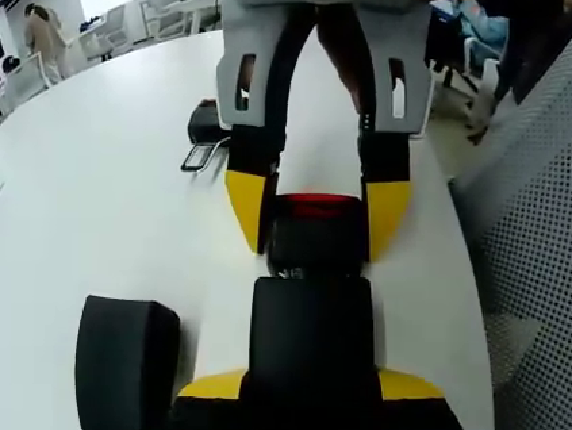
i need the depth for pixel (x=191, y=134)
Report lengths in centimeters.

22.9 cm.

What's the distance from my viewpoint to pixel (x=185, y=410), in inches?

2.7 in.

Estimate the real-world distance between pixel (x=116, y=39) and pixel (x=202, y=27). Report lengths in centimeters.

202.5 cm.

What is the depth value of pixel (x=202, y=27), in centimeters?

179.1 cm.

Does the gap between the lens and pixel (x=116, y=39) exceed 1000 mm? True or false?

True.

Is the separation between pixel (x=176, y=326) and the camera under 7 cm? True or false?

False.

